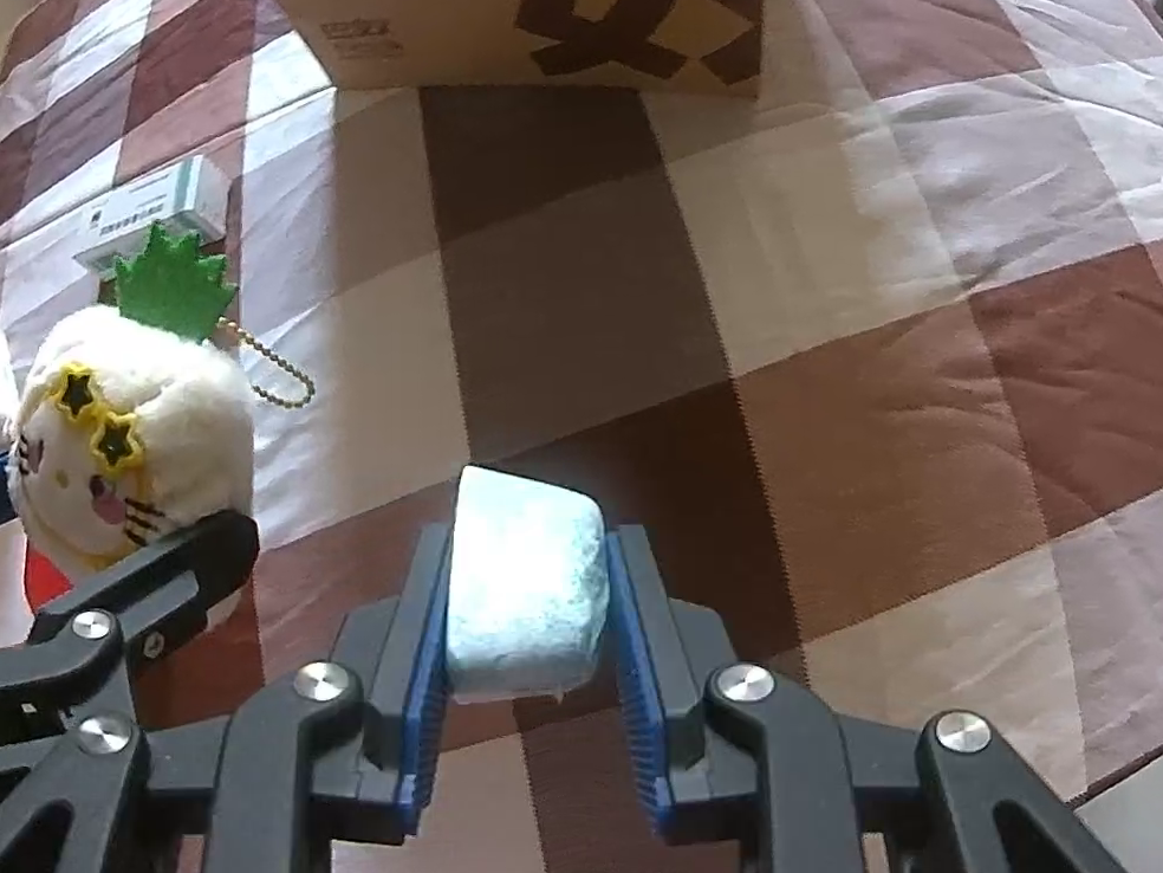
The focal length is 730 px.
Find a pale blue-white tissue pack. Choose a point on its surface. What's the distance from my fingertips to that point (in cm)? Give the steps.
Where the fingertips would meet: pixel (534, 552), depth ≈ 12.9 cm
Pale blue-white tissue pack: pixel (527, 581), depth ≈ 10.4 cm
Forward = object depth - fingertip depth = 10.4 - 12.9 = -2.5 cm
Right of the fingertips ≈ -0.1 cm
Down from the fingertips ≈ -0.3 cm
Total distance = sqrt(forward^2 + right^2 + down^2) = sqrt((-2.5)^2 + (-0.1)^2 + (-0.3)^2) = 2.5 cm
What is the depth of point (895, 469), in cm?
24.3
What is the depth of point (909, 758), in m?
0.065
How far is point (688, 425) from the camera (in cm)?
26.9
